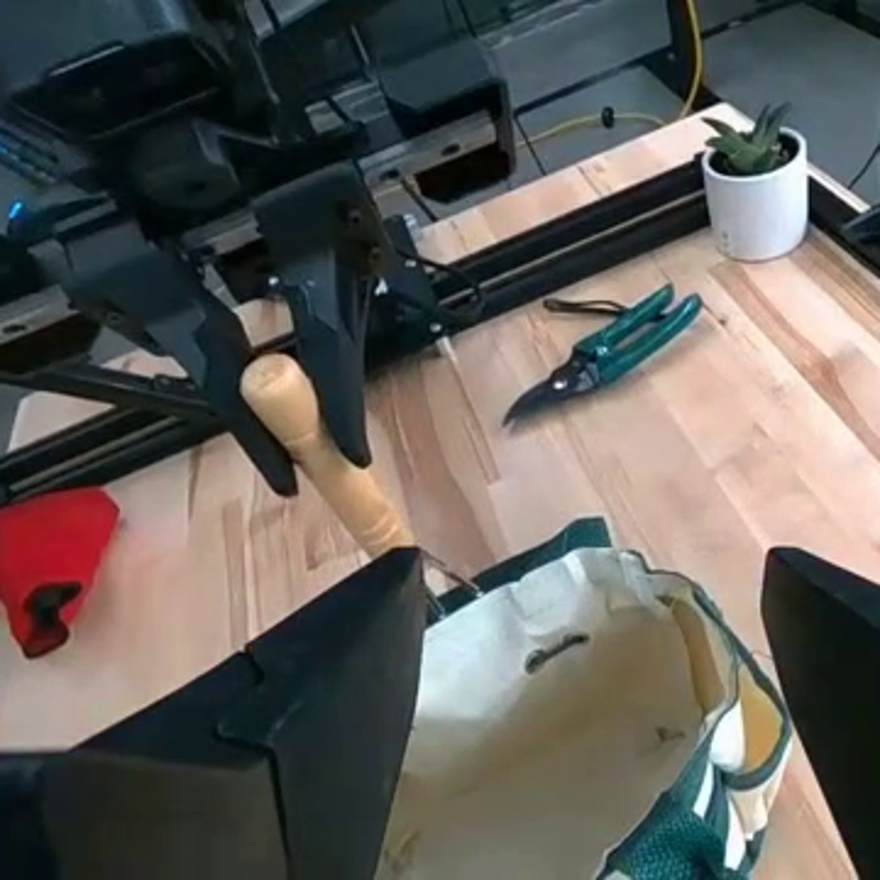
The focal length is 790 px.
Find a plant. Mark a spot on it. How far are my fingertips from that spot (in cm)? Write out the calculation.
Where the fingertips would meet: at (611, 573), depth ≈ 10.9 cm
Plant: at (754, 150), depth ≈ 57.9 cm
Forward = object depth - fingertip depth = 57.9 - 10.9 = 47.0 cm
Right of the fingertips ≈ 15.1 cm
Down from the fingertips ≈ -23.0 cm
Total distance = √(forward² + right² + down²) = √(47.0² + 15.1² + (-23.0)²) = 54.5 cm
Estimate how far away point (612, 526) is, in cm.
48.7
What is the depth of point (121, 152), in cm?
21.1
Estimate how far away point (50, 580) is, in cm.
52.2
